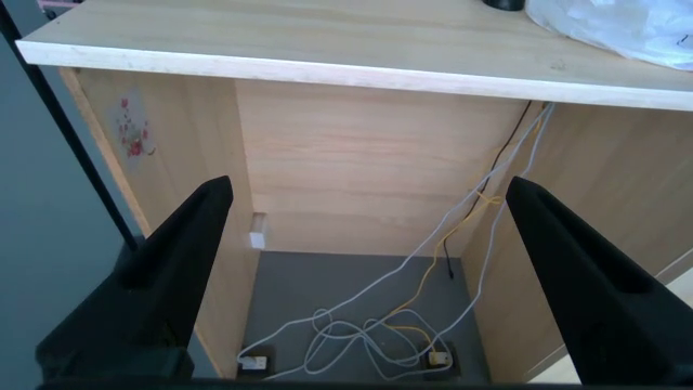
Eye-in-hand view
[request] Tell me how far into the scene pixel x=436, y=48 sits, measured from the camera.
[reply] 328 millimeters.
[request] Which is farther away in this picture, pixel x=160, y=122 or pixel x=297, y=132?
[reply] Pixel x=297, y=132.
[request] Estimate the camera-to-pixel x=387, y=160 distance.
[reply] 997 millimeters.
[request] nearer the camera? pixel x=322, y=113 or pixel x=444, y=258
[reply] Pixel x=322, y=113.
